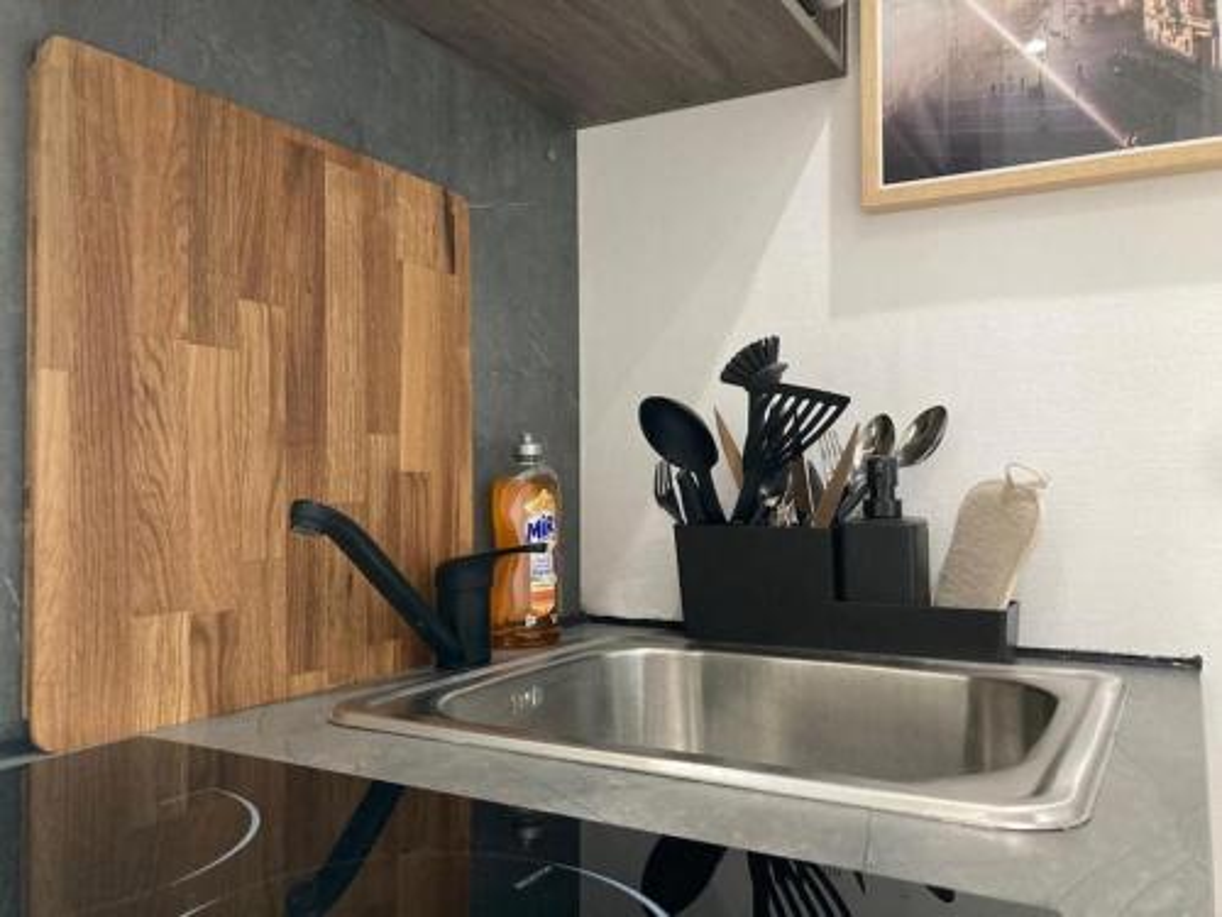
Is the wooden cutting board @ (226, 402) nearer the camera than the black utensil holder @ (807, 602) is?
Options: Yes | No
Yes
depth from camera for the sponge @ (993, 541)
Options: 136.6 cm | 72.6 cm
136.6 cm
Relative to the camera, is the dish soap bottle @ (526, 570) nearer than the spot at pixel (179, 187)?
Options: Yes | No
No
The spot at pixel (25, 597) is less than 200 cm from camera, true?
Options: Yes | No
Yes
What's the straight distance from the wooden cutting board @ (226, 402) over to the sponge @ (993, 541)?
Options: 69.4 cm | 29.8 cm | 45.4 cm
69.4 cm
